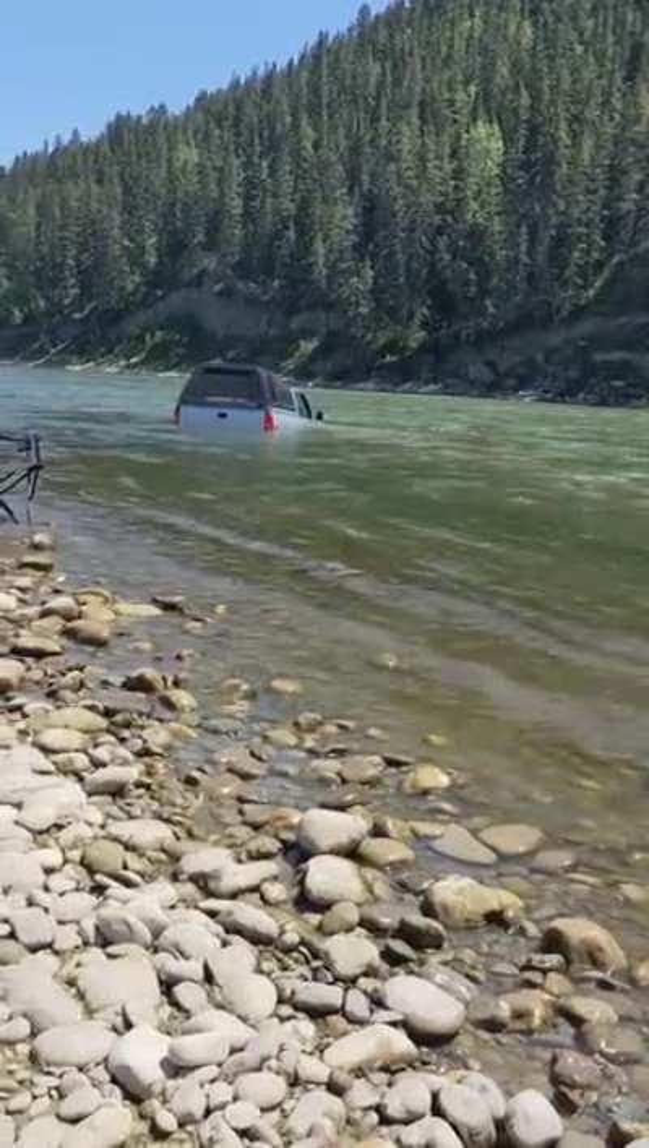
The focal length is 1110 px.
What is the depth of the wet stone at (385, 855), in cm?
671.5
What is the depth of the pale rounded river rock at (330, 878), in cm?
617.2
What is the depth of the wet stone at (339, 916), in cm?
585.5
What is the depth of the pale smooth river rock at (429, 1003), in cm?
500.0
